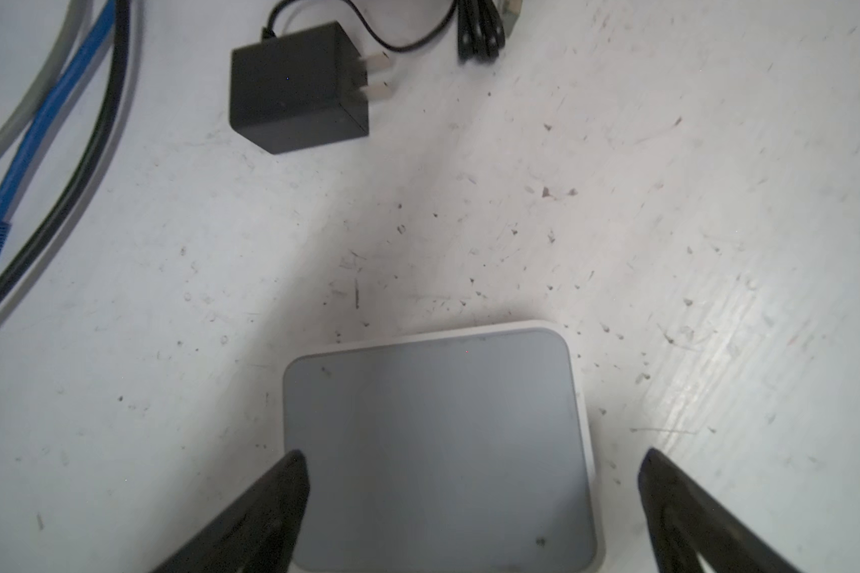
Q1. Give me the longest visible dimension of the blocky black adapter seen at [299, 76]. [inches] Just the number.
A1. 2.2

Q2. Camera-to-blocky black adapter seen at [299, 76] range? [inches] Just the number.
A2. 5.2

